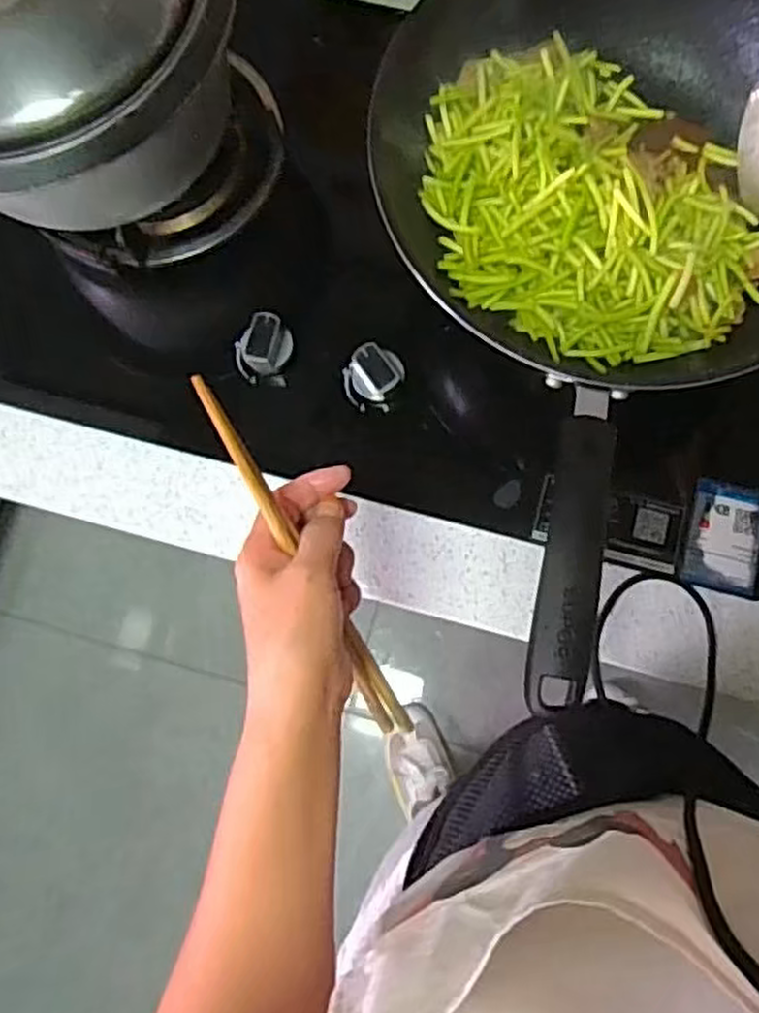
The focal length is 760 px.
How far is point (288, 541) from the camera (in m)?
0.404
